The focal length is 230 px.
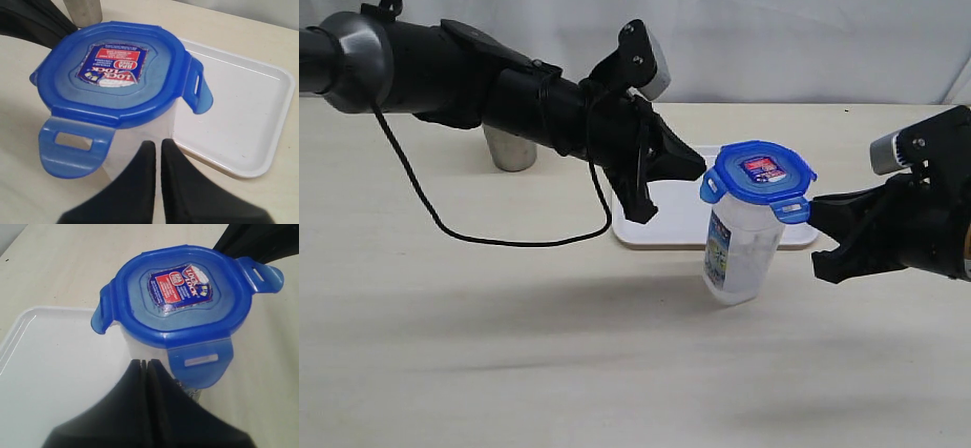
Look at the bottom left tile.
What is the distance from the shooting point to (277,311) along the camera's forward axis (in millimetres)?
345

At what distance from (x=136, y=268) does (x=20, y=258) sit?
0.42 m

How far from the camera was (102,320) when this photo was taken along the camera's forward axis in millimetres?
145

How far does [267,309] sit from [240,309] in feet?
0.85

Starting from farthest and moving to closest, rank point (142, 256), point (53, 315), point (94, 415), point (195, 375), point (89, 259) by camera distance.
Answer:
point (89, 259)
point (53, 315)
point (142, 256)
point (195, 375)
point (94, 415)

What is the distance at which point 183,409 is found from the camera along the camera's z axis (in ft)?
0.23

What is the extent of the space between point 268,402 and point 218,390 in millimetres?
56

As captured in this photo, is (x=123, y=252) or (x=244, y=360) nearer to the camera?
(x=244, y=360)

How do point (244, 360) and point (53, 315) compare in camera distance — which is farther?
point (53, 315)

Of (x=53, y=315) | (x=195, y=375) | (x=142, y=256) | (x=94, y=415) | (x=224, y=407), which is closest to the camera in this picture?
(x=94, y=415)

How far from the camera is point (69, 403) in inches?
11.12

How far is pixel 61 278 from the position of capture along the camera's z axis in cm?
43.1

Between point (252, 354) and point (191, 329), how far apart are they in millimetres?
221

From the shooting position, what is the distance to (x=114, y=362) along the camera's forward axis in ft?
1.02

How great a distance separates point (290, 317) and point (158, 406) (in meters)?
0.33

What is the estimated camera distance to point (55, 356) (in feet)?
1.06

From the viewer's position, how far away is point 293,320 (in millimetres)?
332

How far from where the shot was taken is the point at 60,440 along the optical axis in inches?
1.92

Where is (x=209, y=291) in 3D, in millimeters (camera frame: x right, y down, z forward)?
(35, -20, 134)

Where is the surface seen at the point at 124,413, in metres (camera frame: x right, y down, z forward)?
(-0.007, 0.025, 0.066)

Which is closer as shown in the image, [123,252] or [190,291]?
[190,291]

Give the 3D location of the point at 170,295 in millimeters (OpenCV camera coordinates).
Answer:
(13, -18, 135)
